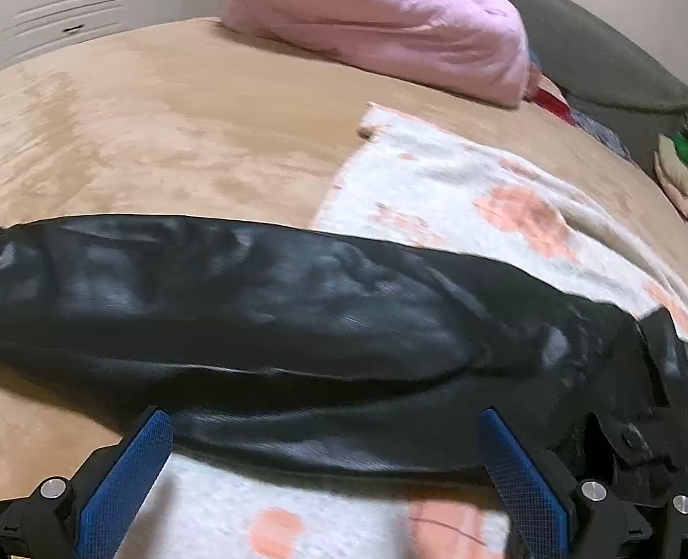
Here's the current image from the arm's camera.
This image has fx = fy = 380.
Operator: How much is the distance from the sleeve seen at column 201, row 311 to the spot at column 27, row 122?
Robot: The vector from the sleeve seen at column 201, row 311 to the spot at column 27, row 122 has a length of 16.9 in.
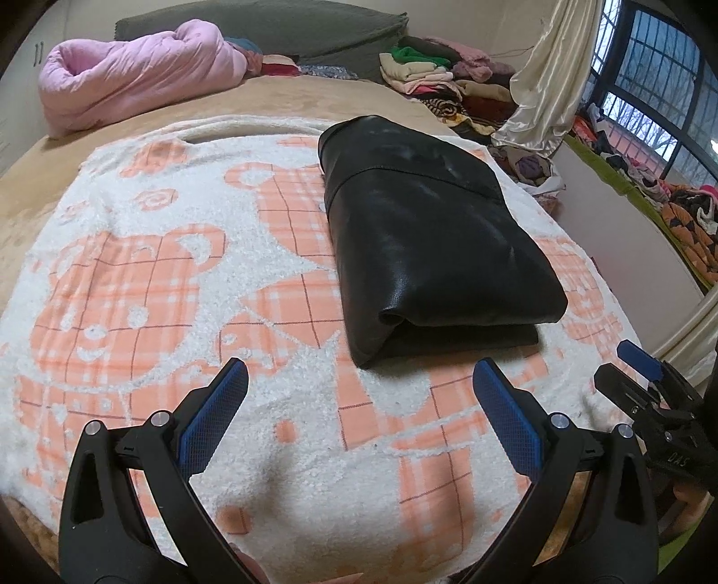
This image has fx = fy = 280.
Operator: How much is the distance from the orange-and-white bear blanket seen at column 135, row 279 to the folded black leather garment seen at column 431, row 252?
Robot: The vector from the orange-and-white bear blanket seen at column 135, row 279 to the folded black leather garment seen at column 431, row 252 has a length of 10.6 in.
